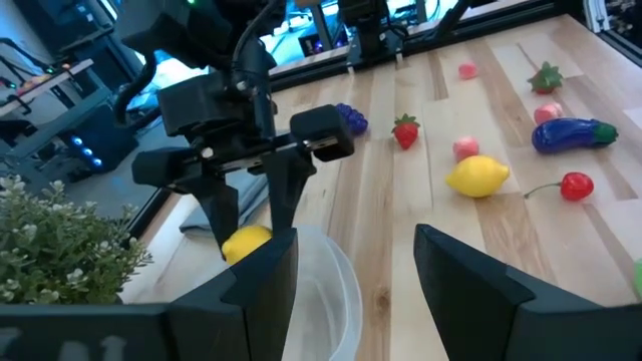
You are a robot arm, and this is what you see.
[request] Say right or left: which way should the yellow fruit at (477, 176) move to be centred horizontally in this photo?
[reply] left
[request] The yellow lemon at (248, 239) is the goal; which way does the grey-blue cloth at (251, 185) move relative to the camera: farther or closer?
[reply] closer
[request] To bring the yellow fruit at (477, 176) over to the yellow lemon, does the robot need to move it down or up in the image?
[reply] down
[request] As the camera sees it, how much left or right, up or down, and forward or back does the yellow fruit at (477, 176) need to travel to get to the grey-blue cloth at (251, 185)? [centimeters]
[reply] left by 26.5, down by 0.9, forward by 14.7
